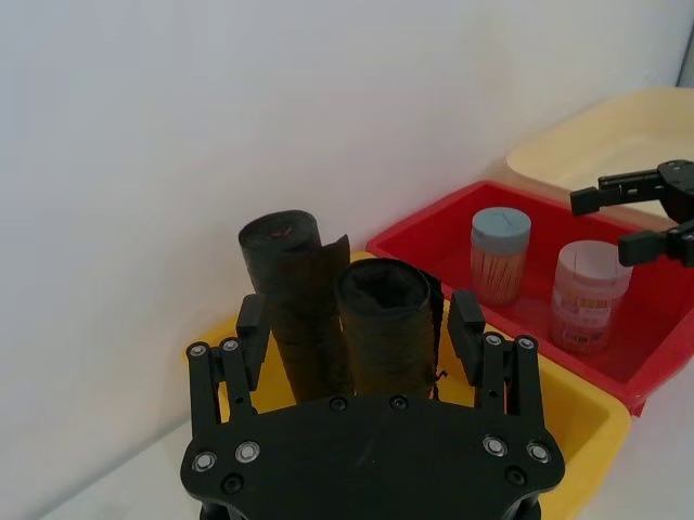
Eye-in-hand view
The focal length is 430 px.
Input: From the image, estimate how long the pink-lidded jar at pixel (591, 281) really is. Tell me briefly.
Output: Around 8.9 cm long.
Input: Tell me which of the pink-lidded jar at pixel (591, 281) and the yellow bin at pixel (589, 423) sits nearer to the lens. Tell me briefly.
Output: The nearer one is the yellow bin.
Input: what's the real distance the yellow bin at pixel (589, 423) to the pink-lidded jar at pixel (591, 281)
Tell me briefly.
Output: They're about 10.2 cm apart.
